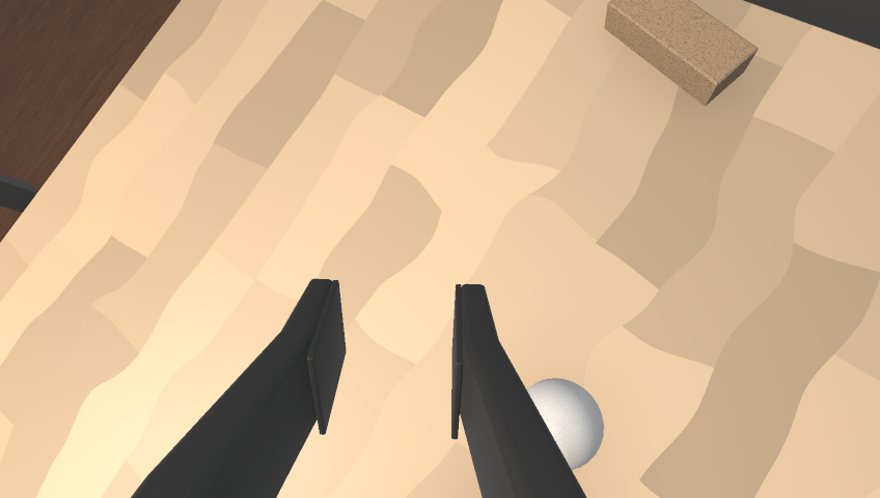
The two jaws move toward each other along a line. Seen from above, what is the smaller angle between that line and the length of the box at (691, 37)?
48 degrees.
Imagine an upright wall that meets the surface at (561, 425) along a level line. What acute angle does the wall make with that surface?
83 degrees.
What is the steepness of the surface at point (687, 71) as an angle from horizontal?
89 degrees.
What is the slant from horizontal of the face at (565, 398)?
39 degrees.
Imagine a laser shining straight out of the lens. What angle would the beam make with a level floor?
71 degrees.
